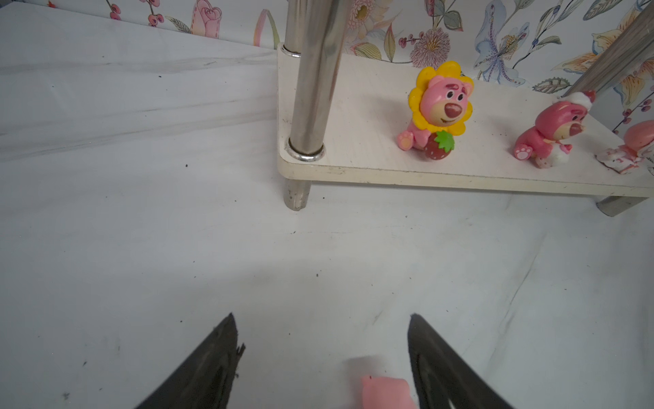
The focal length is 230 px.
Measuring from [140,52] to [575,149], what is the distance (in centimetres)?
58.0

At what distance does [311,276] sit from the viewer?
0.188 m

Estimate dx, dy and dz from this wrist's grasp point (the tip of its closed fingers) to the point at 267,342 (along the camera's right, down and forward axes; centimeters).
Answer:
(-3.7, 4.0, 6.1)

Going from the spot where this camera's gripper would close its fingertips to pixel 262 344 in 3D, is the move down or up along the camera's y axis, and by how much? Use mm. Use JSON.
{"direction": "down", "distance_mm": 41}

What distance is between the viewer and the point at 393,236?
229mm

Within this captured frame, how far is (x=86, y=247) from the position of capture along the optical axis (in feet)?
0.538

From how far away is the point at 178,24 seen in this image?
40.6cm

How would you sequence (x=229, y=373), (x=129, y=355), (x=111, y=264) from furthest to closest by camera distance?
1. (x=111, y=264)
2. (x=129, y=355)
3. (x=229, y=373)

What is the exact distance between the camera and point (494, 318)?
201mm

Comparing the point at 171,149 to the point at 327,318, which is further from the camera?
the point at 171,149

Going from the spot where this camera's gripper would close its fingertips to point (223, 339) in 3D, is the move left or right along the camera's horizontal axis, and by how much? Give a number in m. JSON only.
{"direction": "left", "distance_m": 0.035}

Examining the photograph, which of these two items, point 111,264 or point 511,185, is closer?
point 111,264

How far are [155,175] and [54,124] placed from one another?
0.112 metres

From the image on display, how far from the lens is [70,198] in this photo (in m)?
0.181

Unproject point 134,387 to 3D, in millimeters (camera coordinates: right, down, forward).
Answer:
(-106, 100, 129)

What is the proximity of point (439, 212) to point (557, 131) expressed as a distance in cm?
12.1

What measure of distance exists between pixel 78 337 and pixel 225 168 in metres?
0.150

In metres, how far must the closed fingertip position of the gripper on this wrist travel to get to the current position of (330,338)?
0.082

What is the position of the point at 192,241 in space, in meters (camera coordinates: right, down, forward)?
(-0.104, 0.032, 0.183)

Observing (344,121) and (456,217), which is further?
(456,217)

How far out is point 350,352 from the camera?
0.532 feet

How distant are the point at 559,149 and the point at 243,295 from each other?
1.005ft

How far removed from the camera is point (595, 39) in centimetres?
52.7

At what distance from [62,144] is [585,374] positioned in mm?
488

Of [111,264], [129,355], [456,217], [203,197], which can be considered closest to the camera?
[129,355]

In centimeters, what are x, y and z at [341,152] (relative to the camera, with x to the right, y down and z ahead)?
(1.4, -3.4, 18.3)

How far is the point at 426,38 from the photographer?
484 mm
